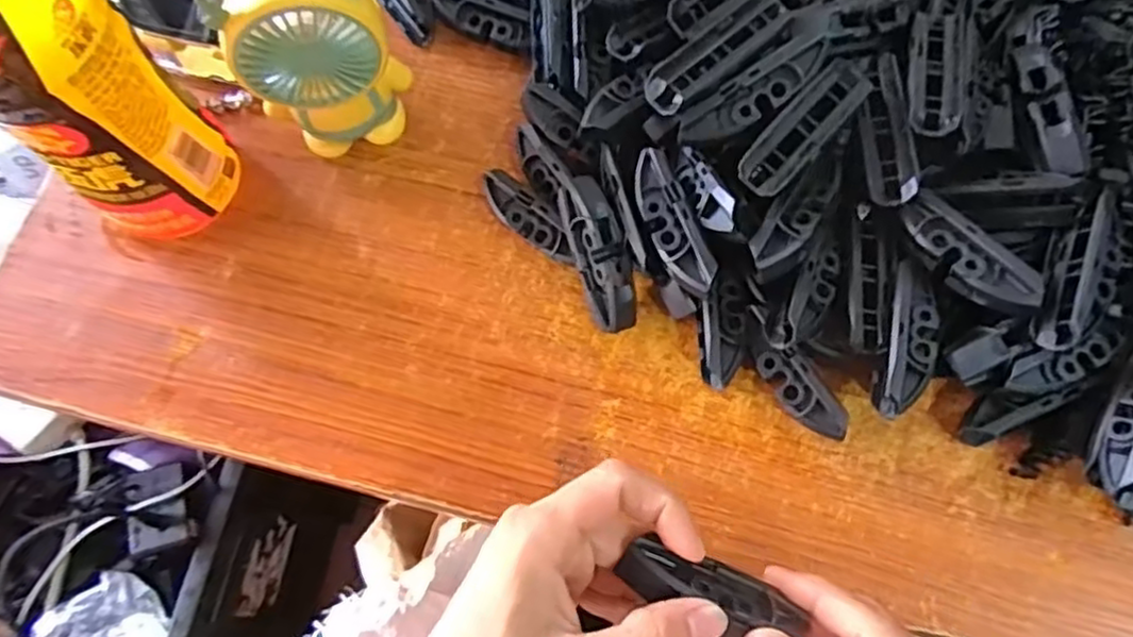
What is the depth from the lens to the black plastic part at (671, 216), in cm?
32.5
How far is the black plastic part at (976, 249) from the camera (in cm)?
31.1
